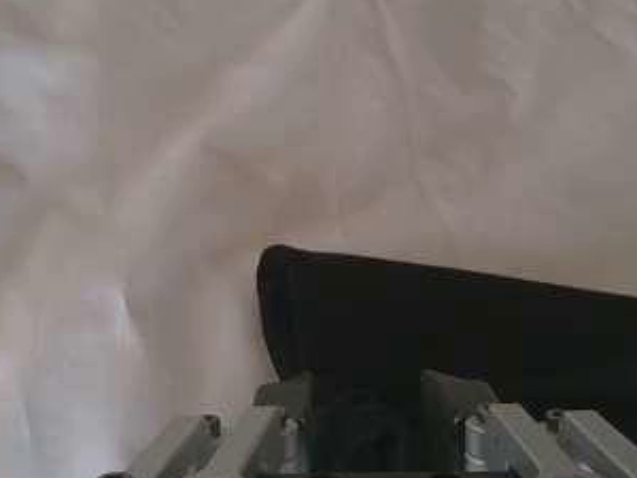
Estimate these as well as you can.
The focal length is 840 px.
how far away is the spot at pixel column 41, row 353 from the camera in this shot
283 mm
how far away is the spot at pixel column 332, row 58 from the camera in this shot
500 mm
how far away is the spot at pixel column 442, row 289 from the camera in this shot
350 mm
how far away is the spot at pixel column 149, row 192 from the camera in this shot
366 mm
